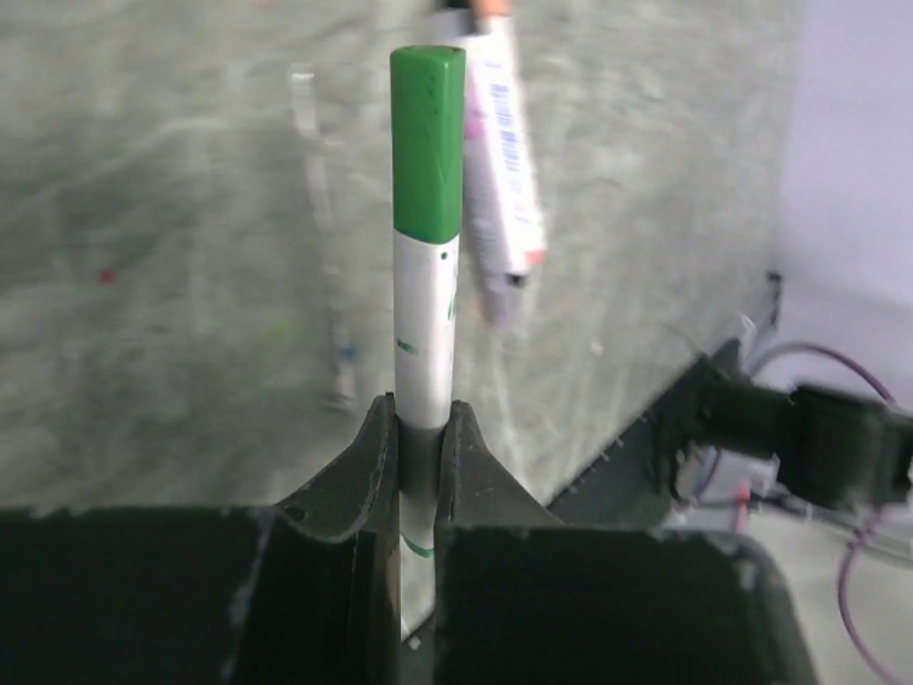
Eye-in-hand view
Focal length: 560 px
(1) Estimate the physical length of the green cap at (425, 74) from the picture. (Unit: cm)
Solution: 3.0 centimeters
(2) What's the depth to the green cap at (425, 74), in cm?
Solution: 8.3 centimeters
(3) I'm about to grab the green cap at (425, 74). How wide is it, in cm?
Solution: 1.1 centimeters
